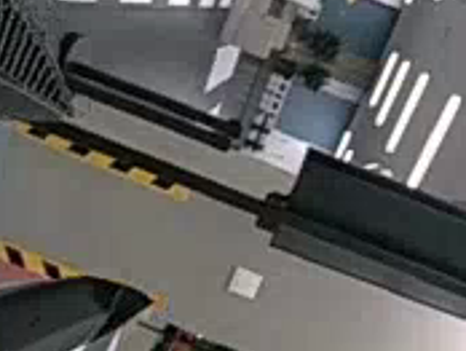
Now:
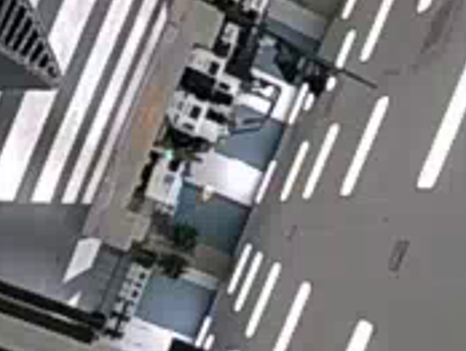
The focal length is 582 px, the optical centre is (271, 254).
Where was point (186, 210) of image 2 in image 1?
[328, 14]
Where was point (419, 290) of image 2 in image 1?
out of view
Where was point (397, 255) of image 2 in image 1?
out of view
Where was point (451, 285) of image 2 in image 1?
out of view
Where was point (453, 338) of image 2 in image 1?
out of view
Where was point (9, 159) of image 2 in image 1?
out of view
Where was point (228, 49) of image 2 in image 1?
out of view
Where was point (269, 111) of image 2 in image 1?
out of view
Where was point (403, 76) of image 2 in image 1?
out of view
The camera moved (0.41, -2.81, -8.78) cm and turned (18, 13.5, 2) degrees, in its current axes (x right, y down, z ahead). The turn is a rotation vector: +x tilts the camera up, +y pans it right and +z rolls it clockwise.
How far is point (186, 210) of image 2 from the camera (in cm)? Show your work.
Match in image 1: (328, 14)
Lens distortion: small
With the camera's turn undone = (328, 14) rotated by (-18, -13.5, -2) degrees = (185, 210)
Shift in x = 185 - 186 = -1 px, too small to triangulate
Depth ≈ 1155.9 cm
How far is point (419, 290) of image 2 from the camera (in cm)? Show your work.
Match in image 1: out of view, so can't triangulate
Depth ≈ 385.4 cm
